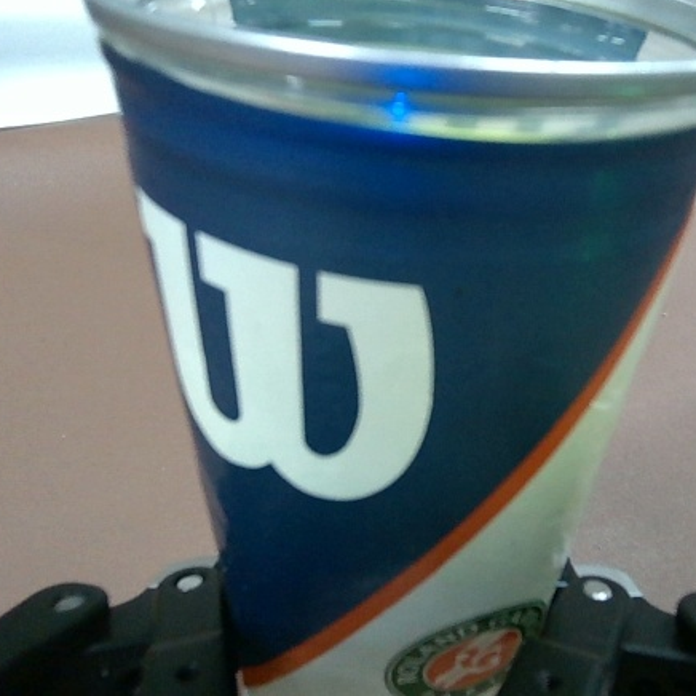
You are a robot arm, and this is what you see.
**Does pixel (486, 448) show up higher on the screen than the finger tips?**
yes

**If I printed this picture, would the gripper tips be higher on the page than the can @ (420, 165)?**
no

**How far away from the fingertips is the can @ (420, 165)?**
around 13.2 centimeters

